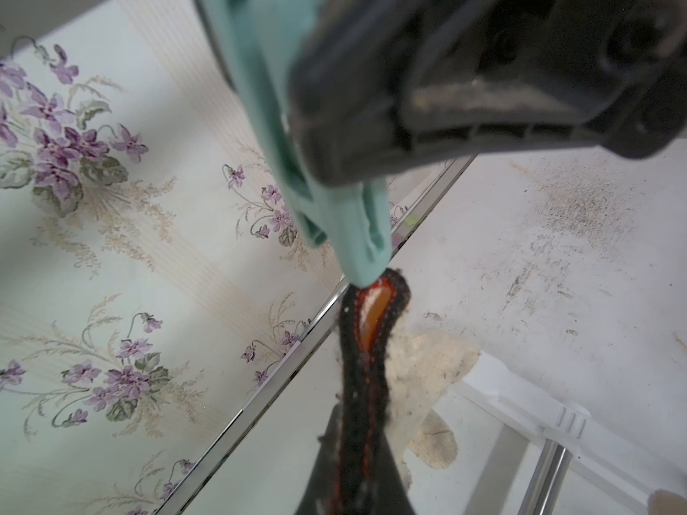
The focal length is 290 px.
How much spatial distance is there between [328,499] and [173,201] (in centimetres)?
27.7

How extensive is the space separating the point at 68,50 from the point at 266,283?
0.24m

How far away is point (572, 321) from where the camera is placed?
27.2cm

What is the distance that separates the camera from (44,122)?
20.6cm

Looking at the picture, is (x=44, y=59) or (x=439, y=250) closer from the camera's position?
(x=44, y=59)

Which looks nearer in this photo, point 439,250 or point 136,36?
point 136,36

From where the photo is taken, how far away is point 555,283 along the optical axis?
0.982ft

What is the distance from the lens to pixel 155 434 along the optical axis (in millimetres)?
325

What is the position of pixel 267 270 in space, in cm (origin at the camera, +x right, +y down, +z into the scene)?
(-9.2, 1.5, 35.7)

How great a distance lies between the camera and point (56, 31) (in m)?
0.20

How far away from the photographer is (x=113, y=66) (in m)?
0.22

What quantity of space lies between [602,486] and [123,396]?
0.41 meters

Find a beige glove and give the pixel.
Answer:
[431, 369]

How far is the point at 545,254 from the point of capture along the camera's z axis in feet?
1.06

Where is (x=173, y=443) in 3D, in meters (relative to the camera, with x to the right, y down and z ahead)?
(-0.192, 0.198, 0.340)

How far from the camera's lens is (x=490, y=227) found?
1.228ft

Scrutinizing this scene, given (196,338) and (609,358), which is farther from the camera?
(196,338)

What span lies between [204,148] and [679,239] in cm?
47.4
